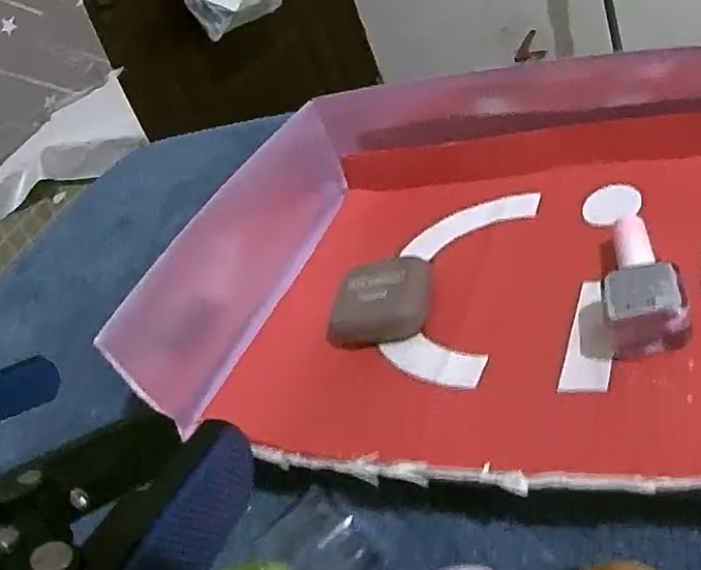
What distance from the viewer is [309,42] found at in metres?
1.465

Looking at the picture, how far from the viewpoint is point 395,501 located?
9.32 inches

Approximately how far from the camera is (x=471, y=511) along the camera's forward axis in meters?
0.219

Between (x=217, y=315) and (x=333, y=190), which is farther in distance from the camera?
(x=333, y=190)

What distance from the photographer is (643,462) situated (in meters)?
0.199

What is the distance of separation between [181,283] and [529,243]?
184 mm

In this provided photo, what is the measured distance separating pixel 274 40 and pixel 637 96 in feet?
3.881

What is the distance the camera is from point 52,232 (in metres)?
0.660

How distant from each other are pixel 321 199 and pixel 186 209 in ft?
0.551

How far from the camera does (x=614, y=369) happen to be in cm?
23.6

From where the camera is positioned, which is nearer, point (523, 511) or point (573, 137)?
point (523, 511)

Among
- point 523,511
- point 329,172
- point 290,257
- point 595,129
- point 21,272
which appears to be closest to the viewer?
point 523,511

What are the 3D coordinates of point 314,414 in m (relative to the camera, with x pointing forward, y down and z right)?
(0.287, 0.059, -0.018)

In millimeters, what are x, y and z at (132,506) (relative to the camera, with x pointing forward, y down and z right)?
(90, 33, -35)

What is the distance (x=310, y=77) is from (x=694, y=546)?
1445 mm

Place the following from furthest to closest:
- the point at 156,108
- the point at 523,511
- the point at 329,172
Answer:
the point at 156,108
the point at 329,172
the point at 523,511

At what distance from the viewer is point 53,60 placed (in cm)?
85.3

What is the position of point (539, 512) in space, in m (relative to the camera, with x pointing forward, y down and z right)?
(0.207, 0.082, 0.063)

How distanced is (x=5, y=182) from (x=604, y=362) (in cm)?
84.4

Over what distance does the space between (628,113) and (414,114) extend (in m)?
0.131

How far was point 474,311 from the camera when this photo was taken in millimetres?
299

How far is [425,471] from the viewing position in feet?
0.642

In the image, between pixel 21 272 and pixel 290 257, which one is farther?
pixel 21 272
